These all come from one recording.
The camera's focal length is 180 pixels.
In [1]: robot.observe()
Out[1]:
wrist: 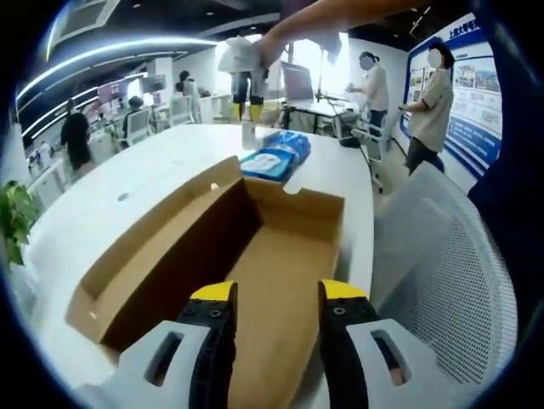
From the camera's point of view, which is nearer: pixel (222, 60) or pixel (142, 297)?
pixel (142, 297)
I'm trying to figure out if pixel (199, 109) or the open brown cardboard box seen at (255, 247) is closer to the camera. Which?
the open brown cardboard box seen at (255, 247)
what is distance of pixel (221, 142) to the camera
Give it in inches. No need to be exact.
26 inches
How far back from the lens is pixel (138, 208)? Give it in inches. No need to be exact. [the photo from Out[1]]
13 inches
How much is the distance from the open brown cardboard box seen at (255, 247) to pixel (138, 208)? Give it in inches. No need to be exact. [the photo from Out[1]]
12 inches
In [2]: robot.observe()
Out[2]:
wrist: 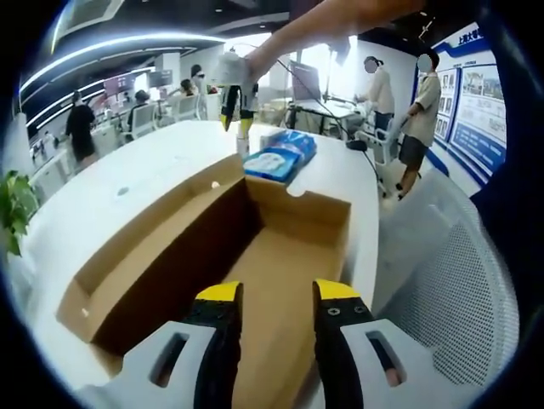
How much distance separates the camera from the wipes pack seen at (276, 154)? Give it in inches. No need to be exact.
18 inches
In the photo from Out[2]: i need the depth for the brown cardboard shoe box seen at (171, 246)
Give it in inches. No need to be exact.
6 inches
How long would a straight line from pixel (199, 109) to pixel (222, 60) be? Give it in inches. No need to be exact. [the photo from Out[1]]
146 inches
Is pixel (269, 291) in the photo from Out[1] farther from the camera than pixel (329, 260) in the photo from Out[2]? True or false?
false
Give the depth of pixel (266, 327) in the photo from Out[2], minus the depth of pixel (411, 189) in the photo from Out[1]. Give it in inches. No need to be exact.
-4 inches
